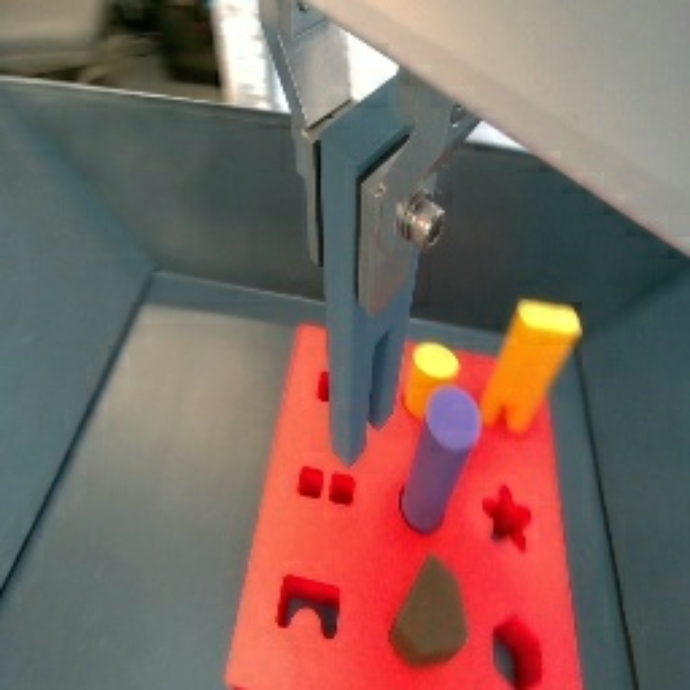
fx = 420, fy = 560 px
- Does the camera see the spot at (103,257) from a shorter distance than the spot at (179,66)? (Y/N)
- Y
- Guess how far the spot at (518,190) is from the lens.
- 39.0 cm
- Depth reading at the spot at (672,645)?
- 30.4 cm
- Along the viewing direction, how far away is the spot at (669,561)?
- 32.4 cm
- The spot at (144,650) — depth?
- 31.8 cm
